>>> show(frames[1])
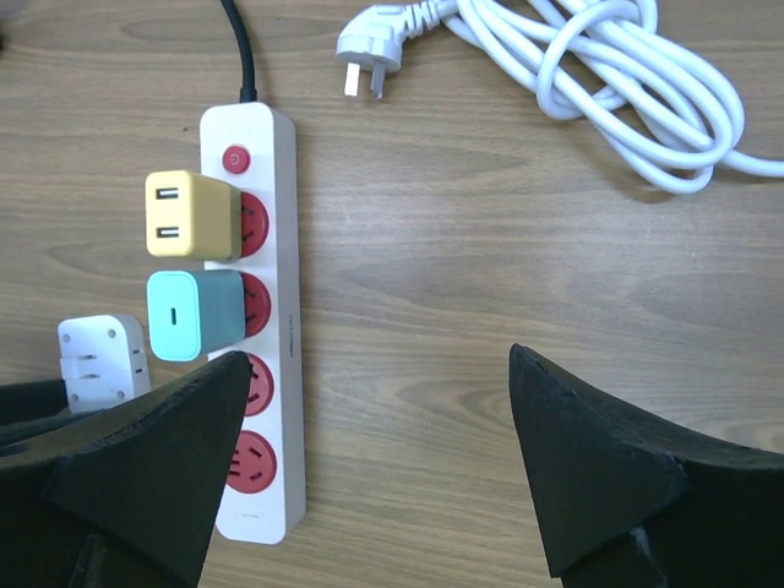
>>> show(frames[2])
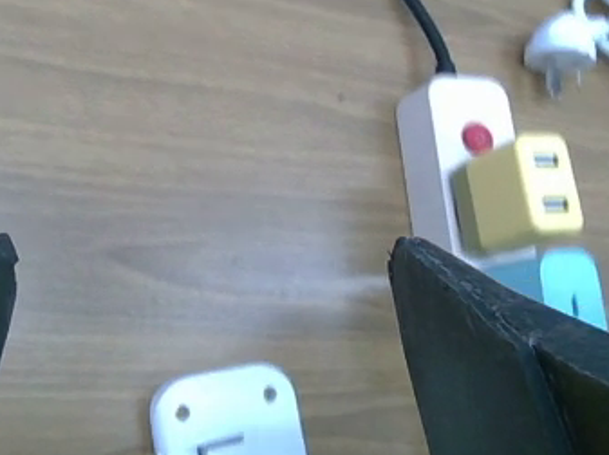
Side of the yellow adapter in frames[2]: right.
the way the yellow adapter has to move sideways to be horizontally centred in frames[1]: right.
